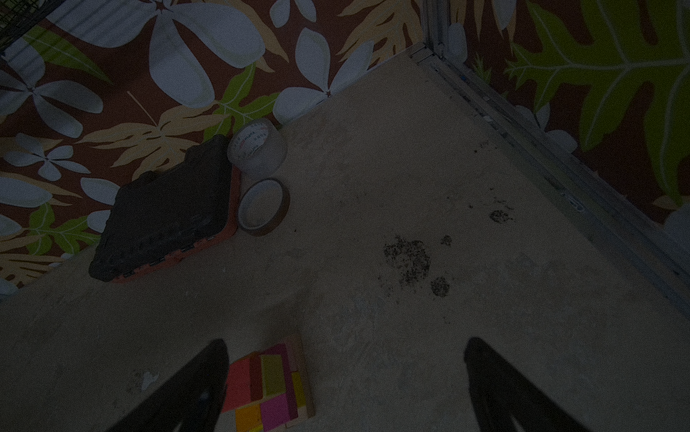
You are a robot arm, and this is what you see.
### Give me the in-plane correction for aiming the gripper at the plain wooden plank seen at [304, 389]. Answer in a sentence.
Adjust 3.9 cm left and 17.1 cm down.

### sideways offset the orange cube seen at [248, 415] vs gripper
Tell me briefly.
8.7 cm left, more or less.

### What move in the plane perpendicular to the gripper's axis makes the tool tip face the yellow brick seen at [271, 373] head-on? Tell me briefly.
Approximately 6.2 cm left and 12.7 cm down.

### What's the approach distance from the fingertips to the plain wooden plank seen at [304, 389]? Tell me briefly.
The plain wooden plank seen at [304, 389]: 8.4 cm.

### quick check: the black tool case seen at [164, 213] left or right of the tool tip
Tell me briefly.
The black tool case seen at [164, 213]? left.

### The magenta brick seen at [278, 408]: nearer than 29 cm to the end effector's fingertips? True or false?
true

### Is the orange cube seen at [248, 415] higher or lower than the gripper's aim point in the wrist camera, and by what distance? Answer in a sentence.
Nudge it 16.9 cm down.

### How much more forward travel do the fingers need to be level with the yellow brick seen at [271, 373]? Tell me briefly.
Around 7.1 cm to go.

